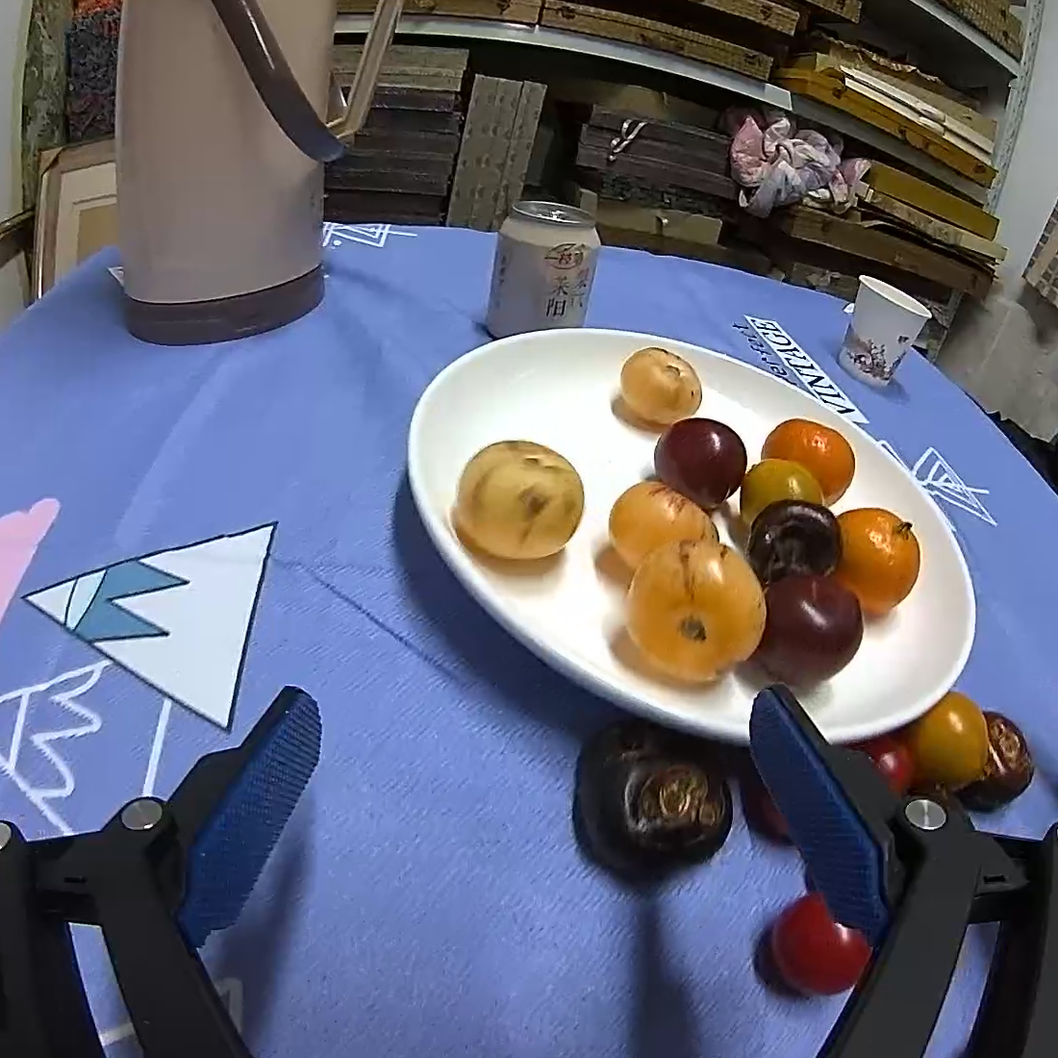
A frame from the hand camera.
If I tell someone to run a cable straight from the camera to one object, which needs less cable, the beige thermos jug or the paper cup? -> the beige thermos jug
Which border of the image, right or left, is farther from the paper cup? -> left
The beige thermos jug is not as close as the tan round fruit at (520, 494) to which side edge of the photo, right or left? -> right
Dragging the mouse pointer from the beige thermos jug to the tan round fruit at (520, 494) in this image, which way would it move, left or right? -> right
If the items were listed from top to bottom as they appear in the image, would the tan round fruit at (520, 494) come after the beige thermos jug? -> yes
To focus on the paper cup instead of the tan round fruit at (520, 494), should a photographer set the lens nearer or farther? -> farther
